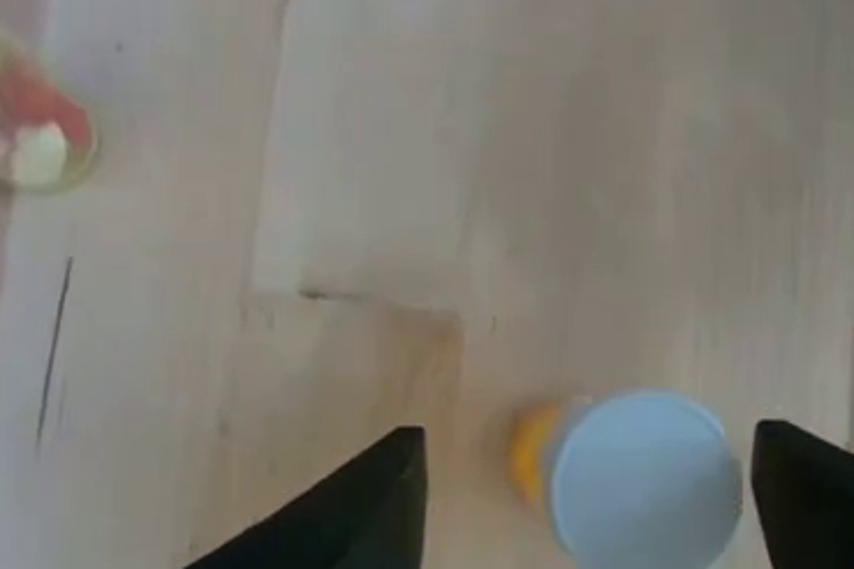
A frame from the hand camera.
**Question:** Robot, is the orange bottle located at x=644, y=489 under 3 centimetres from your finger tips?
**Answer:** yep

